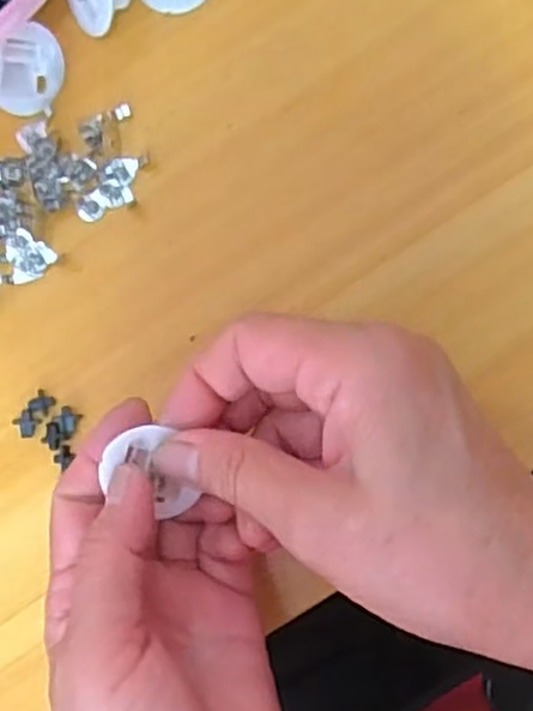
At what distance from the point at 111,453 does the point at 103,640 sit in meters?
0.06

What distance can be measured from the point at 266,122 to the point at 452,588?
20.0 cm

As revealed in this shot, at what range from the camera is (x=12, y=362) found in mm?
317

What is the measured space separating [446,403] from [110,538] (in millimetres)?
102

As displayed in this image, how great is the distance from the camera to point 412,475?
0.19m

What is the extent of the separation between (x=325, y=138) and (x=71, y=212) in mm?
104

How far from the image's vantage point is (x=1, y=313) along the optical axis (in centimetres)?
31.8

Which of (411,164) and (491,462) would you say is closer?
(491,462)

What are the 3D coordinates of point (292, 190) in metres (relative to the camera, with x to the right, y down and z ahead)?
(0.010, -0.063, 0.312)

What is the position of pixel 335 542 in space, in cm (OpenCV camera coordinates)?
(1.8, 4.8, 19.7)

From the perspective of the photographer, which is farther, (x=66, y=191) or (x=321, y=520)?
(x=66, y=191)

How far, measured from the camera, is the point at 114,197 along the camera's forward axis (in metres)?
0.32

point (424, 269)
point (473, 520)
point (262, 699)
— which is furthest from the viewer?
point (424, 269)

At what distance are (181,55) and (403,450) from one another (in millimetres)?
203

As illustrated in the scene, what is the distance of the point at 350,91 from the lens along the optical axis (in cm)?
31.4

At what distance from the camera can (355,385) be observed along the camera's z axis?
203 mm

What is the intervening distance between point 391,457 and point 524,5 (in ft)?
0.67

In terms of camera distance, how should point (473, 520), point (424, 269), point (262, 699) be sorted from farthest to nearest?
1. point (424, 269)
2. point (262, 699)
3. point (473, 520)

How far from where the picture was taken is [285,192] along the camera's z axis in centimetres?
31.3

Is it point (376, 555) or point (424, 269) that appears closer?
point (376, 555)

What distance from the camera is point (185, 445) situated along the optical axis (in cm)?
23.5

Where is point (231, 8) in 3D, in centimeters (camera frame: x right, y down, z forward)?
(-1.4, -13.5, 32.4)

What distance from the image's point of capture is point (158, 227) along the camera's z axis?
31.8 centimetres
